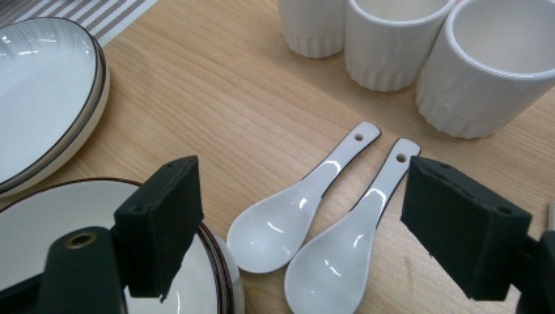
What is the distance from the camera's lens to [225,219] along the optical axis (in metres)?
0.201

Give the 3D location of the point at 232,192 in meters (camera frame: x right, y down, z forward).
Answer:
(-0.032, 0.026, 0.208)

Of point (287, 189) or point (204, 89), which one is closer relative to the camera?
point (287, 189)

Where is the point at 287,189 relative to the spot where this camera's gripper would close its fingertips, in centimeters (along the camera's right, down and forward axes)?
(-0.2, 1.3, 7.9)

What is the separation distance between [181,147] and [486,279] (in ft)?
0.695

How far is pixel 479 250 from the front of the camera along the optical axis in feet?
0.220

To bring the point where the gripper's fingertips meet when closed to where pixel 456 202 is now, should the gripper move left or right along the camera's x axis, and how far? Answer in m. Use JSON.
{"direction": "right", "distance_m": 0.038}

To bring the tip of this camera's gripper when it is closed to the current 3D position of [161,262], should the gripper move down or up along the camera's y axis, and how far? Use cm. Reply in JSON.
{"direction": "down", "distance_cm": 1.7}

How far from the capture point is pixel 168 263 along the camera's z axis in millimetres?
73

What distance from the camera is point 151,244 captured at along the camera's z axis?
0.066m

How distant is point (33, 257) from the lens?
0.130 meters

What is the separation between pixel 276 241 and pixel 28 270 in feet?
0.405

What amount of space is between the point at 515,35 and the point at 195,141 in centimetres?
22.5

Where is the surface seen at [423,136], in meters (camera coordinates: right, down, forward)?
(0.105, -0.014, 0.201)

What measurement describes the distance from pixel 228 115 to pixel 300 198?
9.7 centimetres

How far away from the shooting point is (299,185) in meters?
0.191

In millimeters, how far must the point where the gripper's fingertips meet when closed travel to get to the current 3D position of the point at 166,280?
60

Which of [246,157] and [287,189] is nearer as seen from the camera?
[287,189]

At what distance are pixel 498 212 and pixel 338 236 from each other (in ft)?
0.383

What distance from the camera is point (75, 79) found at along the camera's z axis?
26.5 centimetres

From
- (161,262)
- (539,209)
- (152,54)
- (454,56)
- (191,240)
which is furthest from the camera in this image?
(152,54)

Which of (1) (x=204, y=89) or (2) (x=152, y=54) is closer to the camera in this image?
(1) (x=204, y=89)

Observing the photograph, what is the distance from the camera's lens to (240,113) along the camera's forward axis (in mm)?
236

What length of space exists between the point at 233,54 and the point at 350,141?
0.142 meters

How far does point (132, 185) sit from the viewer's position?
12.3 cm

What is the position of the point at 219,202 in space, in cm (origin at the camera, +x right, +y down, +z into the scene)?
(-4.1, 3.3, 20.7)

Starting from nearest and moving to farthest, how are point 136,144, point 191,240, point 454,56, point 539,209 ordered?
point 191,240
point 454,56
point 539,209
point 136,144
